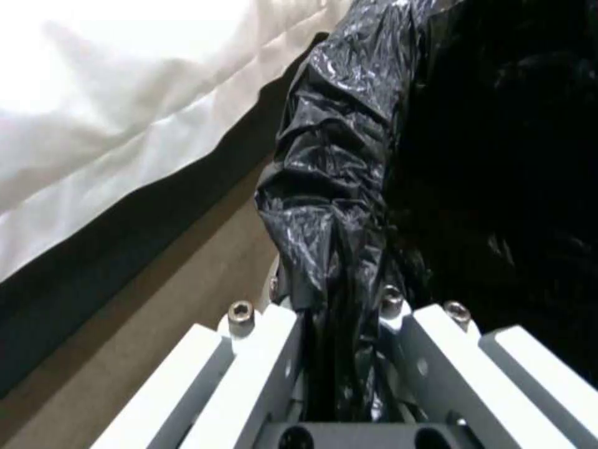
| the bunched liner near <337, 169> distance from lens | 11 centimetres |
| the point at <210, 417> distance from lens | 6 centimetres |
| the point at <379, 354> distance from lens | 9 centimetres |
| the point at <275, 30> distance from lens | 32 centimetres |
| the point at <76, 85> distance from lens | 18 centimetres |
| the point at <189, 400> distance from lens | 7 centimetres |
| the point at <120, 57> range from camera | 19 centimetres |
| the point at <73, 70> z distance from camera | 18 centimetres |
